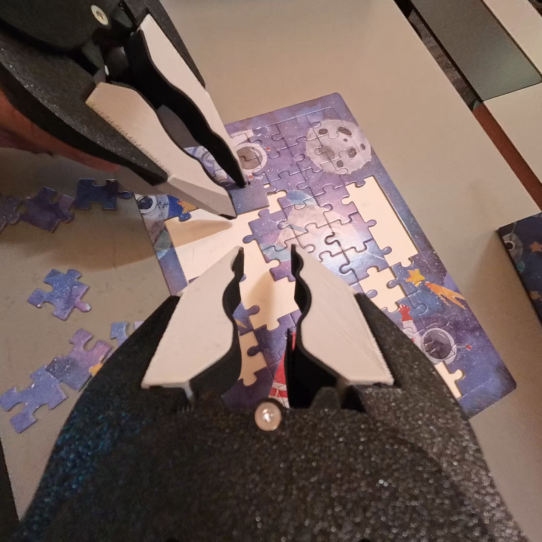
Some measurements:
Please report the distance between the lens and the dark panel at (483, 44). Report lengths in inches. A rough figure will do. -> Somewhere near 10 inches.
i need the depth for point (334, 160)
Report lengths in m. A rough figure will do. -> 0.21 meters, roughly.
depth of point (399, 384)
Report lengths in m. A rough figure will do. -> It's roughly 0.06 meters from the lens.
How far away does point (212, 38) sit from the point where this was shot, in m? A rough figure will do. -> That's 0.23 meters.
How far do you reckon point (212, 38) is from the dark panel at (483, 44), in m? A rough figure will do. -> The distance is about 0.31 meters.
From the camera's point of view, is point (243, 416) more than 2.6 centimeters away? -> yep
